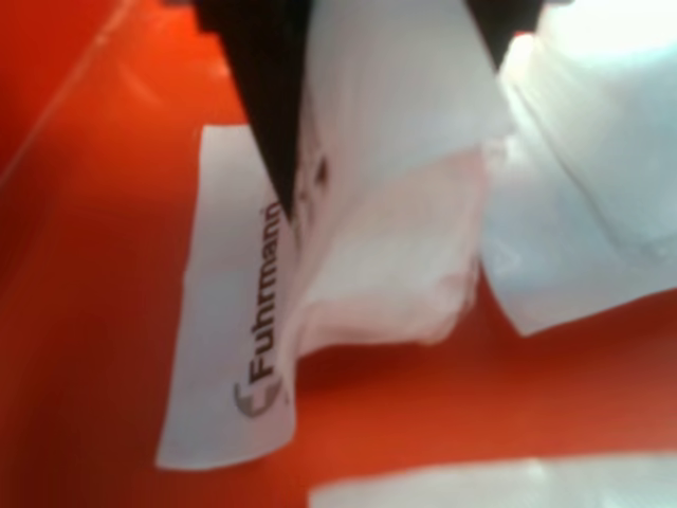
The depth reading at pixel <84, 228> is 128 millimeters.
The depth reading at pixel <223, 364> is 105 millimeters.
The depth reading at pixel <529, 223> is 116 millimeters.
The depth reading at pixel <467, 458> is 93 millimeters.
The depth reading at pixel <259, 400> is 101 millimeters.
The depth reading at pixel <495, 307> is 107 millimeters.
